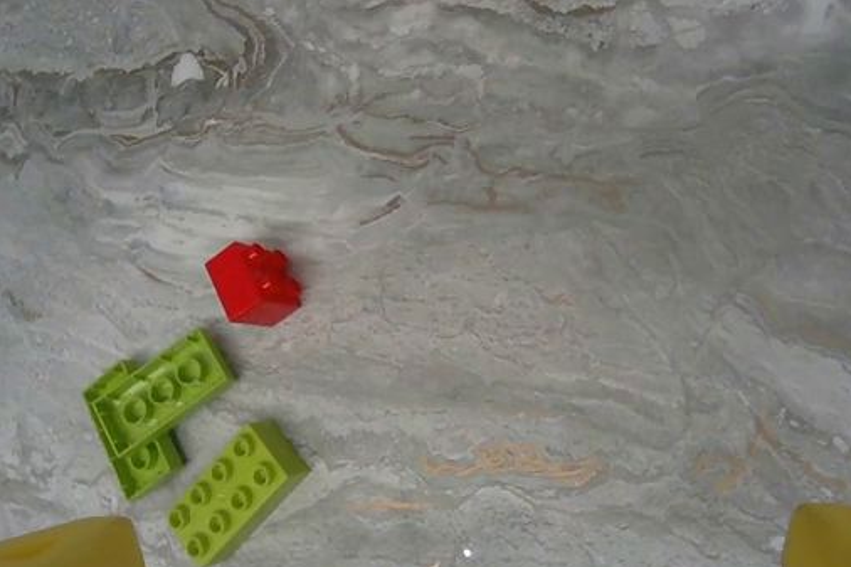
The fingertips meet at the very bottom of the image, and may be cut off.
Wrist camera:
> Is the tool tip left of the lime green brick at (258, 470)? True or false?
False.
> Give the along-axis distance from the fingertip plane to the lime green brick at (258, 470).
15.7cm.
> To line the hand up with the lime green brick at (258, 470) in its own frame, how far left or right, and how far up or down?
8.7cm to the left and 11.9cm down.
